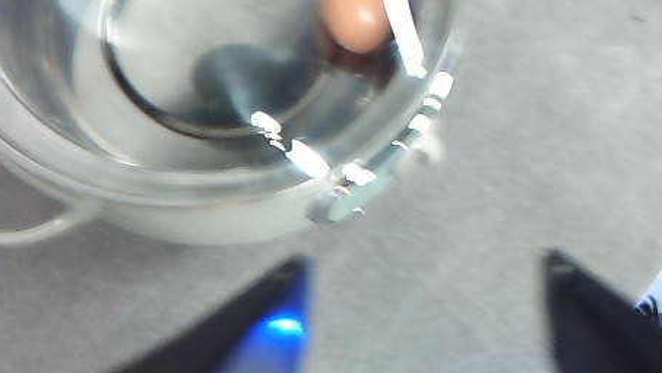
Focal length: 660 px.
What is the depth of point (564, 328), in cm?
11.4
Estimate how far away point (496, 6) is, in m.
0.477
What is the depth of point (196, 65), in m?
0.400
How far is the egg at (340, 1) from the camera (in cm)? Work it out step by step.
Real span ≈ 3.8 cm
Endpoints: (318, 1), (383, 3)
Apparent span = √((383 - 318)² + (3 - 1)²) = 65 px
Distance from the camera = focal length · real span / apparent span = 660 · 3.8 / 65 = 38.6 cm
